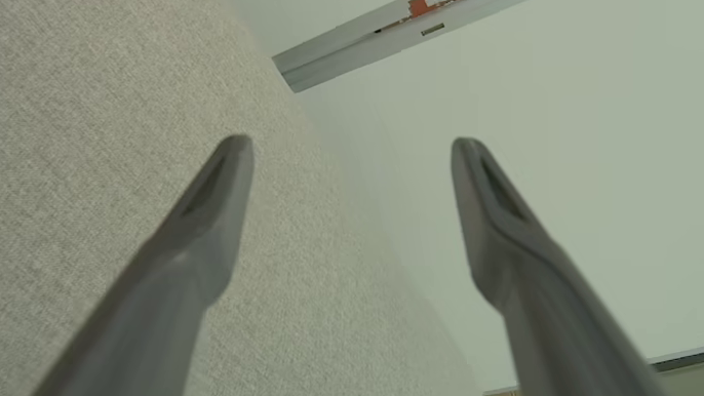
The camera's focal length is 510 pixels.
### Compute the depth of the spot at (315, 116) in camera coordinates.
83.2 centimetres

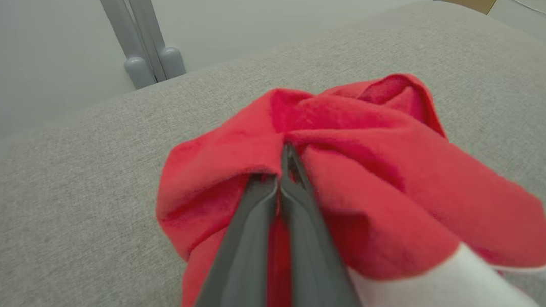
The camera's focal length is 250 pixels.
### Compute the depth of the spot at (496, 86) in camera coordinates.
25.5 centimetres

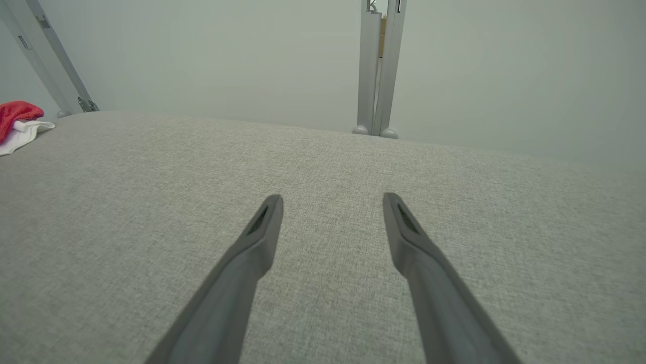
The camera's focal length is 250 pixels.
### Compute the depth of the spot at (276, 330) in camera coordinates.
12.1 centimetres

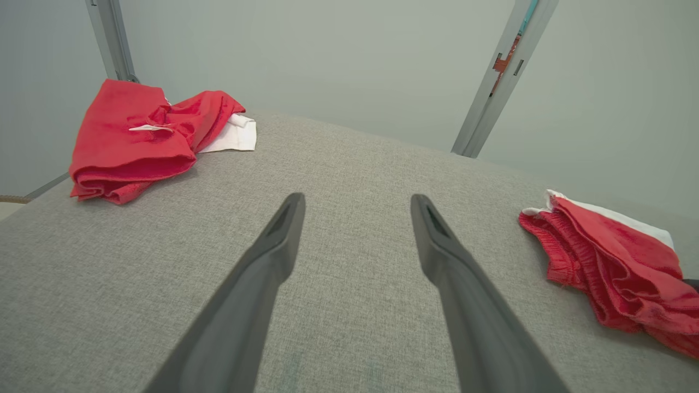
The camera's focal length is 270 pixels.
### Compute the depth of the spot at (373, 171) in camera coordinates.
33.4 centimetres

